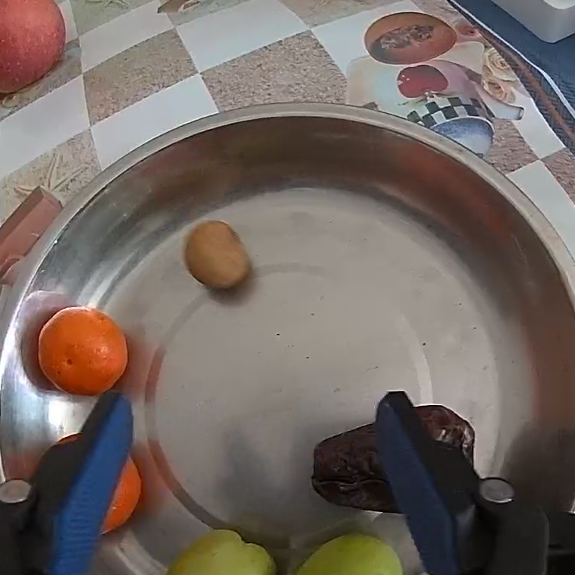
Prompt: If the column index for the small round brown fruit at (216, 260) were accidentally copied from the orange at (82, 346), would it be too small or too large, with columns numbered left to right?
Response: Too small.

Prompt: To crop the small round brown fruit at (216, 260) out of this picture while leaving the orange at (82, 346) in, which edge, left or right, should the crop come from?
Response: Right.

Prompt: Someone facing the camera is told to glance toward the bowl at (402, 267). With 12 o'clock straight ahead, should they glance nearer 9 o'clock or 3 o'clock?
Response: 9 o'clock.

